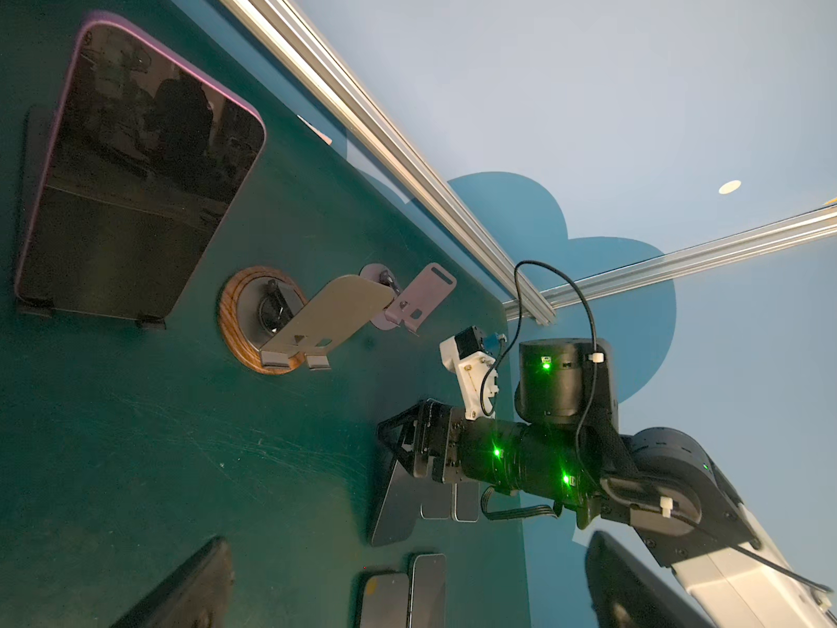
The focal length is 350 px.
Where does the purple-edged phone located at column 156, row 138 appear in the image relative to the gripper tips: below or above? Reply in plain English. The purple-edged phone located at column 156, row 138 appears above the gripper tips in the image.
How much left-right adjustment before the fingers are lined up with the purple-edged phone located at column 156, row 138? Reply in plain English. Probably 108 millimeters left.
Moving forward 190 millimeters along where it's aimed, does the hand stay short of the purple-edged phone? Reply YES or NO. NO
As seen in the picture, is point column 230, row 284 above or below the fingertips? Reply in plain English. In the picture, point column 230, row 284 is above the fingertips.
